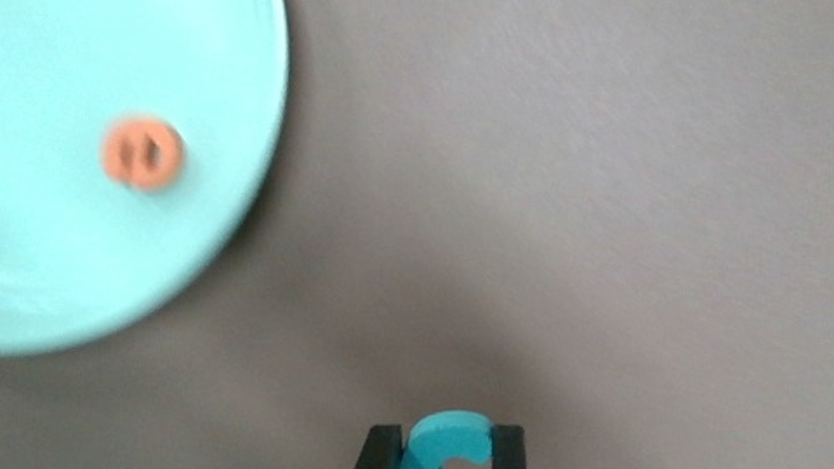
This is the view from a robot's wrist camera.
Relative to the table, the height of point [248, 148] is 1.9 cm.
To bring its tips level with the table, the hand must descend 7.9 cm.
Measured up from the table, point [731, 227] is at 0.0 cm.
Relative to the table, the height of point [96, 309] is 2.6 cm.
